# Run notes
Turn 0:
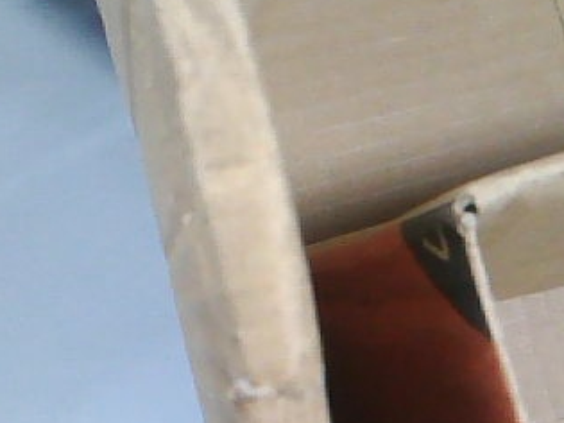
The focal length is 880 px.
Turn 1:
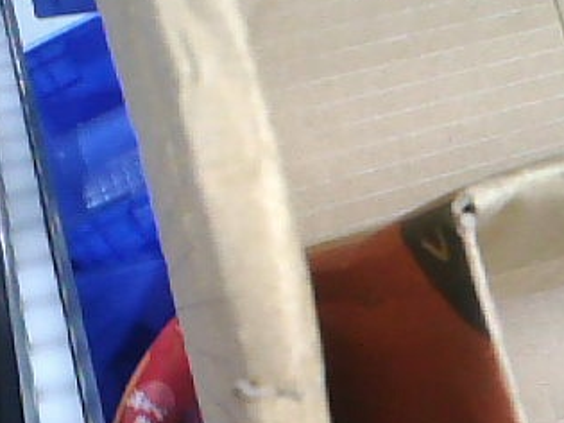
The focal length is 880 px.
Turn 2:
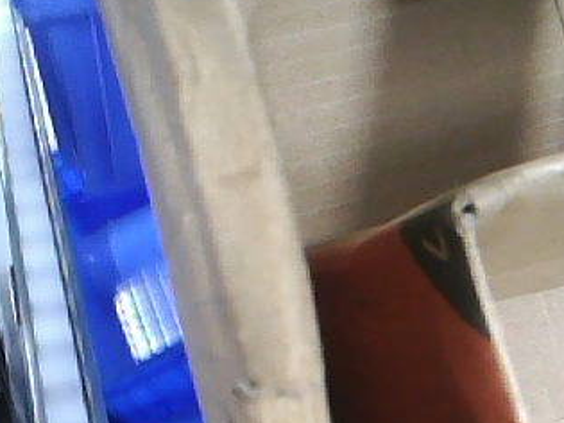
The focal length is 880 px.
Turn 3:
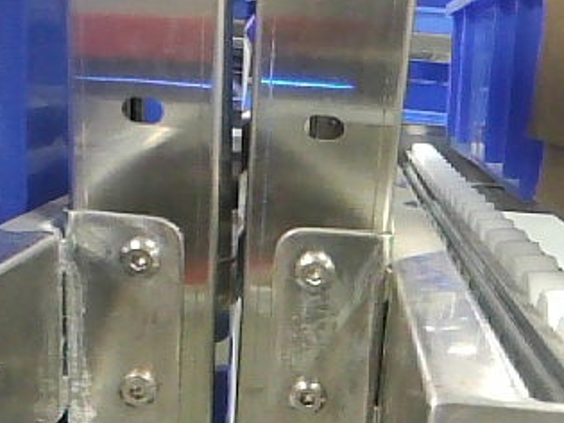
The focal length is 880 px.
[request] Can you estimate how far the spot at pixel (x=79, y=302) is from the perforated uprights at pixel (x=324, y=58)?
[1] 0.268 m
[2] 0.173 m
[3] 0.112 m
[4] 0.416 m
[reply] 3
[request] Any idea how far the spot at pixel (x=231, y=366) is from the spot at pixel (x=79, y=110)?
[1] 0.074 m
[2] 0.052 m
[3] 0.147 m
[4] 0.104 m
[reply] 4
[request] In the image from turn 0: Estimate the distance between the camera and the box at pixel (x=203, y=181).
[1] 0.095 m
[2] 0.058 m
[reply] 1
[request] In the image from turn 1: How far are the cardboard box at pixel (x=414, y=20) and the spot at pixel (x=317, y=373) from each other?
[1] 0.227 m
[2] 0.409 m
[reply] 1
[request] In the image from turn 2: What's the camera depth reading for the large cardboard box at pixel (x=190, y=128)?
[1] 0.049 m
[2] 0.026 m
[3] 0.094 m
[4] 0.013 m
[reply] 3
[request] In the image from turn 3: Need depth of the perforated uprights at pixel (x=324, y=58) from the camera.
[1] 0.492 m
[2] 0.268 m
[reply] 2
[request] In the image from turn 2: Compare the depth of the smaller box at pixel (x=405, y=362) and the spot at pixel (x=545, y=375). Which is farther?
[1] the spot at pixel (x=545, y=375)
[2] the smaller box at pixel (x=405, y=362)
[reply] 1
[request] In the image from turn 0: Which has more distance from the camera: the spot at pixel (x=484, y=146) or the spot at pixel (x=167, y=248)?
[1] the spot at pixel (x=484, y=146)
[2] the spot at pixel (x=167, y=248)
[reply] 1
